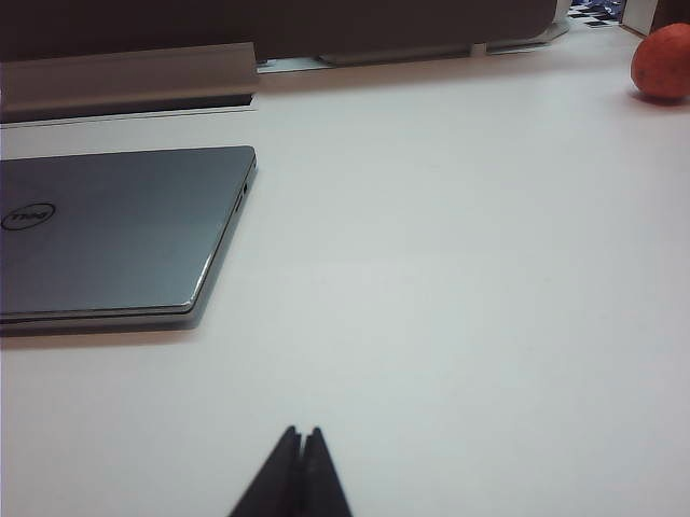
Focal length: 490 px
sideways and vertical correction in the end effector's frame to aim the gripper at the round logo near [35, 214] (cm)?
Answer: 24.8cm to the left / 9.4cm down
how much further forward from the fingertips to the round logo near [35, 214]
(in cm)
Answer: 28.3cm
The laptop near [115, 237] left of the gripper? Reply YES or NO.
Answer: YES
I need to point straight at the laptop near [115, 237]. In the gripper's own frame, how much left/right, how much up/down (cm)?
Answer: 16.7cm to the left / 9.3cm down
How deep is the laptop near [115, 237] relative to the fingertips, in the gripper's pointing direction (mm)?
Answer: 246mm
